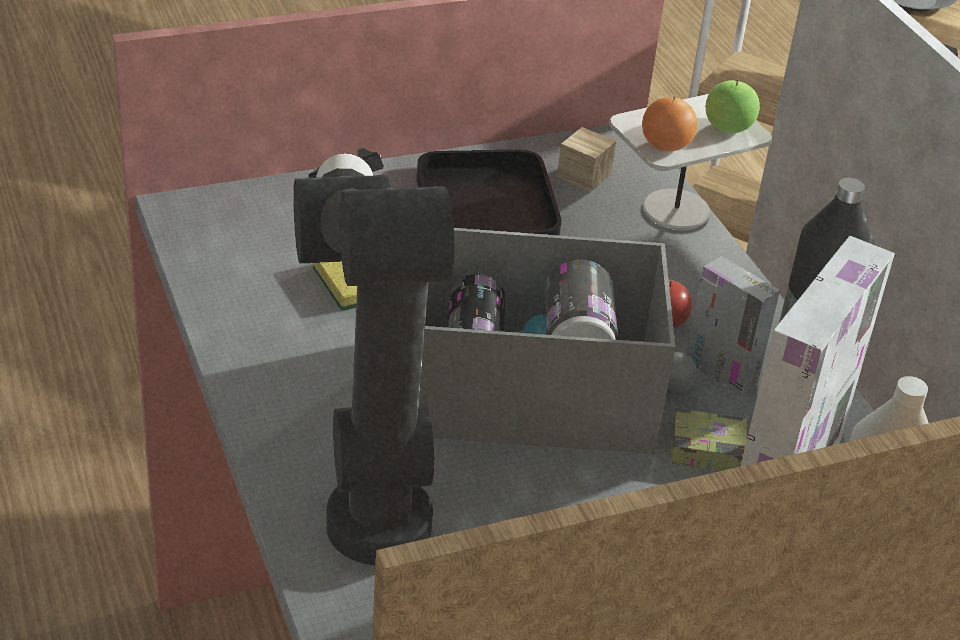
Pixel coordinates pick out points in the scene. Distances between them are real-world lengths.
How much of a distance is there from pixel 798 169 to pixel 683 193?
1.115ft

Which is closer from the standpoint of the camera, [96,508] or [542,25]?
[542,25]

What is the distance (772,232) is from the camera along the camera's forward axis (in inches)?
109.06

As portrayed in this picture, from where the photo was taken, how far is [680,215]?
2.357 metres

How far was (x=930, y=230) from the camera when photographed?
92.19 inches

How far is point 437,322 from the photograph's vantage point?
6.914ft

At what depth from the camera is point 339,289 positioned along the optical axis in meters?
2.141

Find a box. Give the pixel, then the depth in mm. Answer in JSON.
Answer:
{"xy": [731, 325], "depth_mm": 2027}

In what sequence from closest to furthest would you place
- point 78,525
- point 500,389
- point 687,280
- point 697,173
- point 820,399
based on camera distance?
point 820,399
point 500,389
point 687,280
point 78,525
point 697,173

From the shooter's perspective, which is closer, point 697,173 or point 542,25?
point 542,25

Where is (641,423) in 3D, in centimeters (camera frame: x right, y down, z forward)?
(19.3, 12.3, 194.5)

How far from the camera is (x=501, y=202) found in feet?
7.738

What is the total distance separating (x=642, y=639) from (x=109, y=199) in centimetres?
261.6

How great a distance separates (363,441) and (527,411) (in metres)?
0.282

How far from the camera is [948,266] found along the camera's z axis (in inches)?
91.18

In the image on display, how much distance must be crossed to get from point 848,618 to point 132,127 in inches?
47.53

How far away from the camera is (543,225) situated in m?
2.322

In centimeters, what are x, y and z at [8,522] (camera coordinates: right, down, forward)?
(-86.7, 37.3, 300.0)
